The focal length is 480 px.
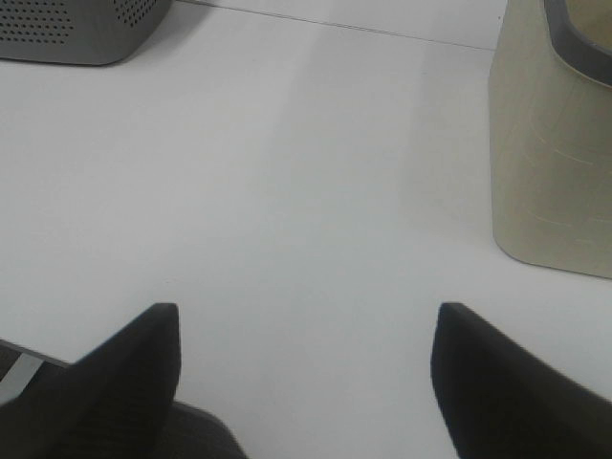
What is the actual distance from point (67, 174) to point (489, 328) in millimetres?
476

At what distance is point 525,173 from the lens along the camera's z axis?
36.6 cm

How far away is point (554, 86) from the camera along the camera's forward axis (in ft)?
1.01

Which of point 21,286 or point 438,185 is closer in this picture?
point 21,286

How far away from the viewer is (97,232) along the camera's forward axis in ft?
1.43

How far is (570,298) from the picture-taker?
40.0 cm

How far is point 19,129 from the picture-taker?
1.726ft

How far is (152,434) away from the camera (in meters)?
0.10

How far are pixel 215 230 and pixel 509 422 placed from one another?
14.79 inches

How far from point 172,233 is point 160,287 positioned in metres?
0.06

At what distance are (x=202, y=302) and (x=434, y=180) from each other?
0.26m

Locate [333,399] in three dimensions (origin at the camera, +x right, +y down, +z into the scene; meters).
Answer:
(0.019, 0.133, 0.343)

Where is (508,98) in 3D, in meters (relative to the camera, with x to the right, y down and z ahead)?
(0.187, -0.106, 0.446)

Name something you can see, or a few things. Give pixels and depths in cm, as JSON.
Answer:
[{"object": "beige bin", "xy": [555, 163], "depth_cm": 33.4}]

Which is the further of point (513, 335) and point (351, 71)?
point (351, 71)

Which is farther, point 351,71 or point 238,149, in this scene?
point 351,71

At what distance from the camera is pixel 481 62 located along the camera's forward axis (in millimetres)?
625

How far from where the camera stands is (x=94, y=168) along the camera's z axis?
1.604 ft
